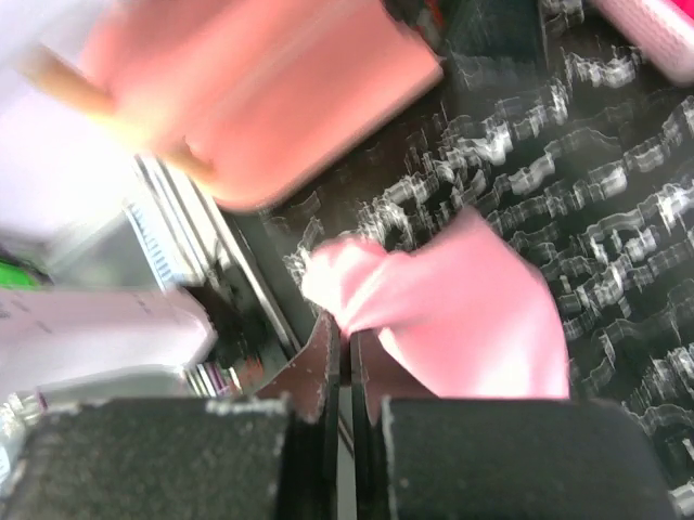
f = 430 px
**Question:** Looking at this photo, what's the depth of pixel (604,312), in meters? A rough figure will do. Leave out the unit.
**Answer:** 0.43

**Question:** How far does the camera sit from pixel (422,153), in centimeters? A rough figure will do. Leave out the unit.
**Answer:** 51

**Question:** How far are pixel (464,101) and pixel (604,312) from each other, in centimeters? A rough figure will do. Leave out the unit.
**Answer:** 28

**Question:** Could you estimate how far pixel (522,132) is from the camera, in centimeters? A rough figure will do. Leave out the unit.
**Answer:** 48

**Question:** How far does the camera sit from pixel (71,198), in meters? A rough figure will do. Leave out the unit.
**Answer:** 0.62

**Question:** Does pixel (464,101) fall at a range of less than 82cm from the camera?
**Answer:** Yes

